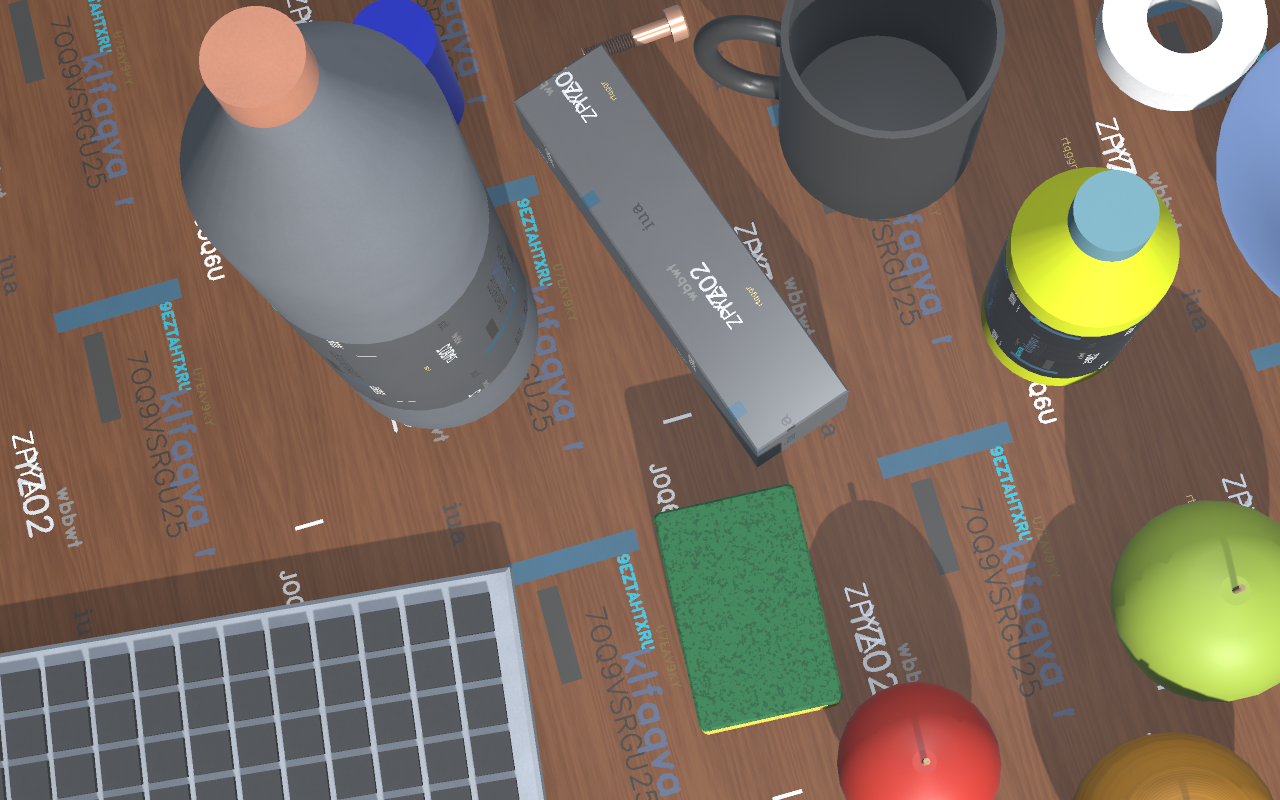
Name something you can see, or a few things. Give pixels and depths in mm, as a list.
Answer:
- mug (871, 88): 842 mm
- bottle (1078, 274): 699 mm

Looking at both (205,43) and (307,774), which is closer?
(205,43)

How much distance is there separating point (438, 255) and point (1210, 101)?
38.0 centimetres

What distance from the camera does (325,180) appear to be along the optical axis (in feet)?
1.864

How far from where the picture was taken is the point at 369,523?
82.0cm

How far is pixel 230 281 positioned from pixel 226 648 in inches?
6.42

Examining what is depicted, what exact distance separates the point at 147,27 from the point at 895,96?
338mm

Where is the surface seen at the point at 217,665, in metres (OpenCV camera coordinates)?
(-0.174, 0.109, 0.794)

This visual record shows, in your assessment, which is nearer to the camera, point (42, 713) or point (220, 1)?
point (42, 713)

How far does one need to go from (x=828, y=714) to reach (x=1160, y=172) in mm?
273

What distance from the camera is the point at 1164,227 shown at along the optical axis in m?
0.709

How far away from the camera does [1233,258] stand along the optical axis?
2.691 ft

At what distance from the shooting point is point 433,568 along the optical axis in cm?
81.4

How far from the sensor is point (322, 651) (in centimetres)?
79.3

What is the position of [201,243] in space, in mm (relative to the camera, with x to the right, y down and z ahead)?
(-194, -69, 850)

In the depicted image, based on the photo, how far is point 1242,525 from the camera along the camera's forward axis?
0.733m

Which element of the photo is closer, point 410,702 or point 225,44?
point 225,44

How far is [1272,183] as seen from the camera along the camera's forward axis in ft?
2.685
